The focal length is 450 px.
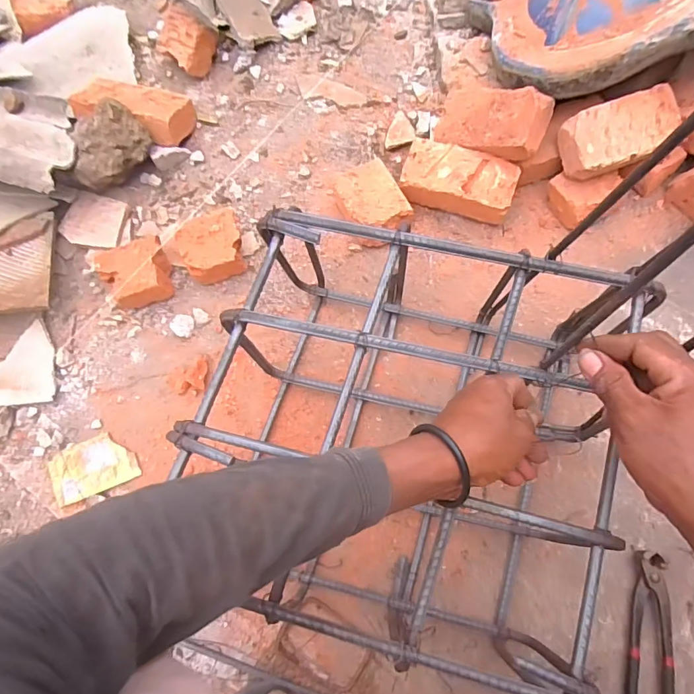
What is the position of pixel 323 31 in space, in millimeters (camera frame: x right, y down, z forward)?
(-32, -508, 813)

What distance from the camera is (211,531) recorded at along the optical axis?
227mm

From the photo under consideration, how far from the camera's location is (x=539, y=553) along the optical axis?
502 mm

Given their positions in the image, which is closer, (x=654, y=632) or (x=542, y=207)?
(x=654, y=632)

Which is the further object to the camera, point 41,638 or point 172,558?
point 172,558

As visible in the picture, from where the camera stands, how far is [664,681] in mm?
422

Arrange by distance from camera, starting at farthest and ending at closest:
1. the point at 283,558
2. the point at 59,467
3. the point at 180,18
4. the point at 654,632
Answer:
1. the point at 180,18
2. the point at 59,467
3. the point at 654,632
4. the point at 283,558

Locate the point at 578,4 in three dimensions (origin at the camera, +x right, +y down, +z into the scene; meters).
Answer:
(0.291, -0.418, 0.594)

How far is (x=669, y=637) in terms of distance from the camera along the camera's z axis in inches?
17.33

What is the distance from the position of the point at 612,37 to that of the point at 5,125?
31.65 inches

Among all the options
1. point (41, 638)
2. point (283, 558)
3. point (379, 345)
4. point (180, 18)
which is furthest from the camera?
point (180, 18)

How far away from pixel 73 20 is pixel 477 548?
100.2 cm

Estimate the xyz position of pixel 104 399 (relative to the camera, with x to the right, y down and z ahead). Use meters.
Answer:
(-0.326, 0.076, 0.630)

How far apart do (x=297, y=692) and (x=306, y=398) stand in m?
0.35

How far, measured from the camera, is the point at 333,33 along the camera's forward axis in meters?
0.81

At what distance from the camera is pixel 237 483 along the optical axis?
243mm

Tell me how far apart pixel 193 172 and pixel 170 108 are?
0.285ft

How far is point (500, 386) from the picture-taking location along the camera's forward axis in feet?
1.06

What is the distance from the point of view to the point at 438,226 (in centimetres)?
67.8

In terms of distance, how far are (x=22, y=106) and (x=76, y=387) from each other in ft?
1.43

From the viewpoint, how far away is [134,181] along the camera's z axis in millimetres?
752

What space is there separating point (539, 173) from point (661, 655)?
25.22 inches

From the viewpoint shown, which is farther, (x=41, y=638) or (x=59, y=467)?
(x=59, y=467)
